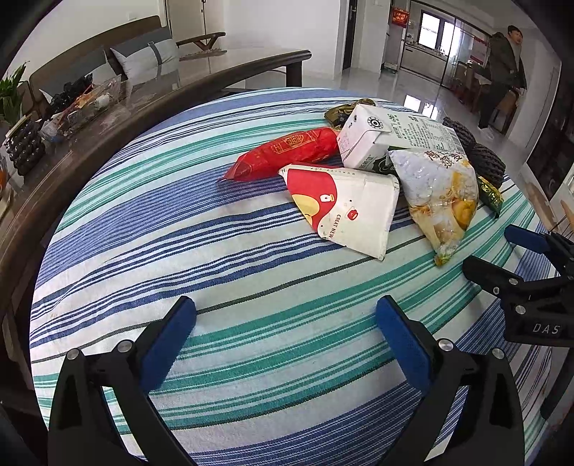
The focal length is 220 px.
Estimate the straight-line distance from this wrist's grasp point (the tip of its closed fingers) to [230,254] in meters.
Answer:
0.043

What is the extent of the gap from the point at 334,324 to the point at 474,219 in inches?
7.01

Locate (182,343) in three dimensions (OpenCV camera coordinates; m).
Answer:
(-0.050, 0.050, 0.089)

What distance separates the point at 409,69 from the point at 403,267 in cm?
527.4

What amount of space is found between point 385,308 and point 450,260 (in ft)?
0.268

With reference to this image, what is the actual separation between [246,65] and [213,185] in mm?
417

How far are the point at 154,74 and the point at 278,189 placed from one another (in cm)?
74.1

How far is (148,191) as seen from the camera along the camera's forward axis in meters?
0.168

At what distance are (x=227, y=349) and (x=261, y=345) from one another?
0.058 feet

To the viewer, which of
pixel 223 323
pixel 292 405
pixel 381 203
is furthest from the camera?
pixel 381 203

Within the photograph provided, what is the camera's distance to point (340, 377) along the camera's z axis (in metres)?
0.092

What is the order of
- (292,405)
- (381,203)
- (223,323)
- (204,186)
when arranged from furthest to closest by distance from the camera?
(204,186) > (381,203) > (223,323) > (292,405)

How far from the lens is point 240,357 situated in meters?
0.097

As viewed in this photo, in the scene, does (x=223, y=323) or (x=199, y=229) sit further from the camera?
(x=199, y=229)

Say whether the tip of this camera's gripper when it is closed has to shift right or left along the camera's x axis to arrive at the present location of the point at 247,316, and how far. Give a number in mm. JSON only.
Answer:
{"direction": "left", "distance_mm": 21}

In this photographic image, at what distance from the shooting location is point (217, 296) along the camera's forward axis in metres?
0.116

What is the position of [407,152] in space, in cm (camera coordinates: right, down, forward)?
(8.0, -5.8, 12.2)

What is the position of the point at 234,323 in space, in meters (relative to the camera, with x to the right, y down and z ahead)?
(-0.027, 0.044, 0.108)

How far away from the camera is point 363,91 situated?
175.3 cm

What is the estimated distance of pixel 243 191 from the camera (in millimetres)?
165

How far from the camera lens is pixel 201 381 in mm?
88

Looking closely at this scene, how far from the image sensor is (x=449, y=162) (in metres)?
0.111

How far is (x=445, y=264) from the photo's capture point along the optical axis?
129 mm

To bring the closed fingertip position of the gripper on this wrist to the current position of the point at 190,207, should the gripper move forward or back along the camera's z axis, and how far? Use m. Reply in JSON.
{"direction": "forward", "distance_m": 0.024}

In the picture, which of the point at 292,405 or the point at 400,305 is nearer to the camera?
the point at 292,405

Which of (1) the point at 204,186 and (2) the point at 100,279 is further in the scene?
(1) the point at 204,186

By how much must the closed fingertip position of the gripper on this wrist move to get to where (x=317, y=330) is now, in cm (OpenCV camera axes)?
(1.6, 1.2, -2.4)
